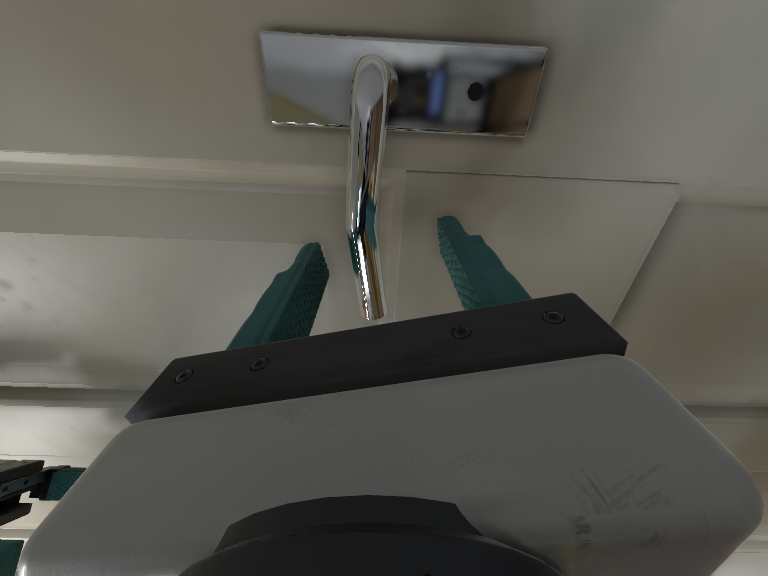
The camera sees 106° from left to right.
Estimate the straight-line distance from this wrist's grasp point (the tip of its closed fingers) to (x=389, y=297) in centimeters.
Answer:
6.2

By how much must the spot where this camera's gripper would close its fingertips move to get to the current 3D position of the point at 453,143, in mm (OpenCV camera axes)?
(44, -62, -6)

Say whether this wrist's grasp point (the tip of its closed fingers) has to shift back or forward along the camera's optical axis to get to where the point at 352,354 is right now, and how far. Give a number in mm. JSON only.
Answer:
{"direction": "back", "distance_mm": 114}

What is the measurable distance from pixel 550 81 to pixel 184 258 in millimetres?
265

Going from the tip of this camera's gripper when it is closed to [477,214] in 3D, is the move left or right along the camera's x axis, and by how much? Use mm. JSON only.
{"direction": "right", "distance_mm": 66}

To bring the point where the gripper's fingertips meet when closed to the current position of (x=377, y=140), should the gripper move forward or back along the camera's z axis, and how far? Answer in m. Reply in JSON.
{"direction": "back", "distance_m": 0.064}

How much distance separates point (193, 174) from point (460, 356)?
212 mm

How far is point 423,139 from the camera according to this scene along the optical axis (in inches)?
6.97

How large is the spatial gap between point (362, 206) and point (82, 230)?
0.220 m

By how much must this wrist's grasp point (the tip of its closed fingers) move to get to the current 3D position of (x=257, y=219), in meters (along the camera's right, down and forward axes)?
(-0.088, -0.024, 0.025)

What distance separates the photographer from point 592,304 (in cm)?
23.8

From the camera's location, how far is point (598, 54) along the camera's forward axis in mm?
157

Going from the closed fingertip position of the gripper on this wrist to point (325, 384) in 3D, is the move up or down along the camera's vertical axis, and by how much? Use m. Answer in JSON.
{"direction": "down", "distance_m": 0.046}

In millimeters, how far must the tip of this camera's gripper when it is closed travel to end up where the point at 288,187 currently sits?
80

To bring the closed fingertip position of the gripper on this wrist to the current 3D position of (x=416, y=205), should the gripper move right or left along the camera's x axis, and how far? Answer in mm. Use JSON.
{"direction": "right", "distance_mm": 24}

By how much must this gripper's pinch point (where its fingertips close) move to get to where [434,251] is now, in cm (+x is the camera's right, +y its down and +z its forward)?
(3.9, -0.1, 3.0)

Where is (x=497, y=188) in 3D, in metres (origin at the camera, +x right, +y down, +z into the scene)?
(0.074, -0.065, 0.192)

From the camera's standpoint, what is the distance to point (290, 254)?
219 mm

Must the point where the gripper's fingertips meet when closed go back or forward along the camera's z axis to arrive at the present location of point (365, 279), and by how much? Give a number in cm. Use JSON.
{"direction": "back", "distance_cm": 3.0}

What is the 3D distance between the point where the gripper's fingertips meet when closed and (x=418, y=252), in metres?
0.041
